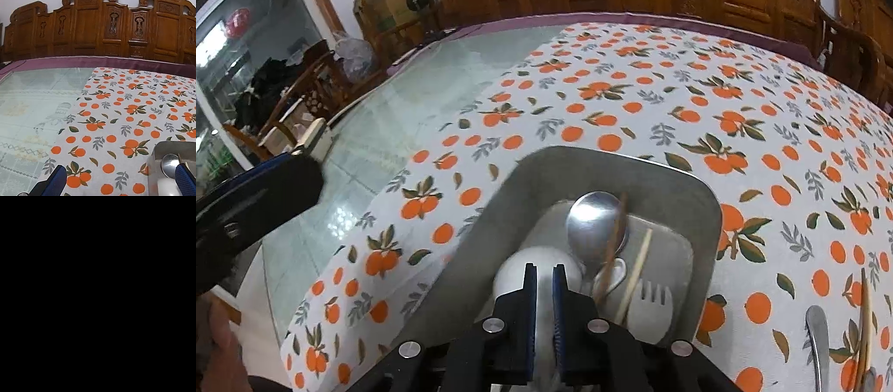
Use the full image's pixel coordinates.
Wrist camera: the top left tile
Prompt: How far from the camera would you say the metal spoon seen at (170, 165) is?
Response: 21.7 cm

Prompt: Estimate the distance that separates the steel tray seen at (183, 146) and the metal spoon seen at (170, 165).
Response: 4.4 cm

Prompt: Figure out whether the steel tray seen at (183, 146) or the spot at (60, 77) is nearer the camera.
Response: The steel tray seen at (183, 146)

Prompt: Find which of the spot at (34, 134) and the spot at (103, 84) lies farther from the camera.
Response: The spot at (103, 84)

Prompt: Say the depth of the spot at (81, 167).
Response: 24.9 cm

Prompt: What's the distance to the spot at (153, 39) from the camera position?
Response: 113.9 cm

Prompt: Can you tell how far the spot at (28, 158) is from the camera?
Response: 27.4 cm

